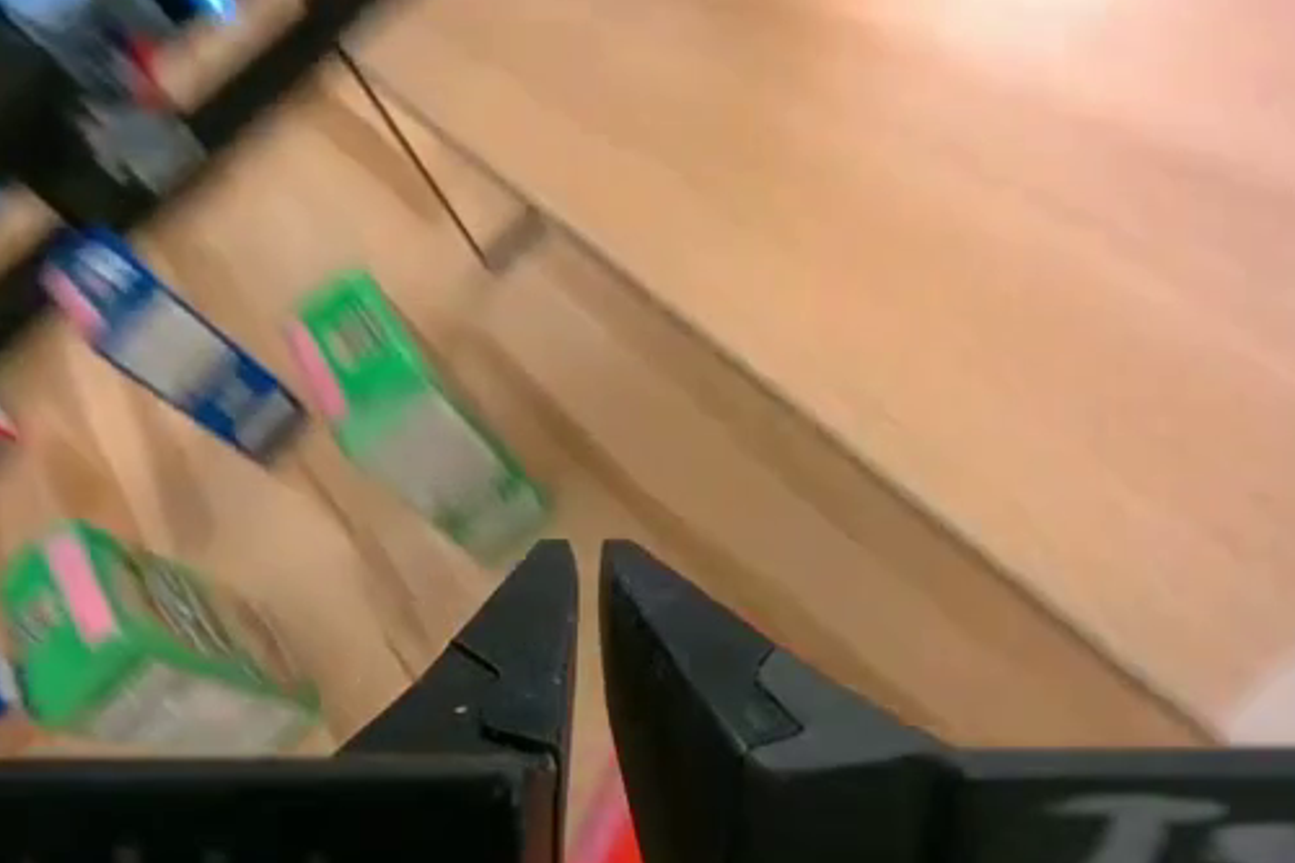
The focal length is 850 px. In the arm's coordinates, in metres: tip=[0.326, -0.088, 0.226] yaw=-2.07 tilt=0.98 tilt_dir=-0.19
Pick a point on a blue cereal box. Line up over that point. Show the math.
Blue cereal box: pixel (143, 327)
Spot straight below the gripper: (745, 714)
Error right in the image ≈ -0.241 m
Error up in the image ≈ 0.191 m
Image right, in the arm's axes = (cos(yaw), sin(yaw)) = (cos(-2.07), sin(-2.07)) = (-0.479, -0.878)
Image up, in the arm's axes = (-sin(yaw), cos(yaw)) = (0.878, -0.479)
Move = error right * image right + error up * image up = -0.241 * (-0.479, -0.878) + 0.191 * (0.878, -0.479) = (0.283, 0.120) m
Goal = tip + move = (0.326, -0.088) + (0.283, 0.120) = (0.609, 0.032) m
Length of the move = sqrt(0.283^2 + 0.120^2) = 0.307 m
Lined up already (within 0.02 m)? 0.307 >= 0.02, so no
